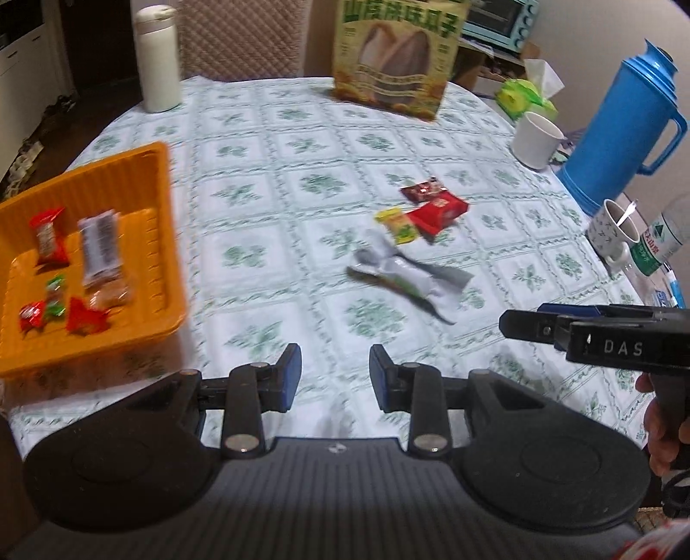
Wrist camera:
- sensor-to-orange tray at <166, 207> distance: 0.230 m.
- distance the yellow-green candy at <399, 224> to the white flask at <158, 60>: 0.443 m.
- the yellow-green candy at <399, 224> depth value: 0.328 m.
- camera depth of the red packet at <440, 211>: 0.329 m.
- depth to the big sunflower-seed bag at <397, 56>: 0.412 m.
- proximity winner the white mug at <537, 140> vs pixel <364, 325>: Pixel <364, 325>.
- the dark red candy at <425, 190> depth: 0.363 m.
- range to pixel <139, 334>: 0.173 m.
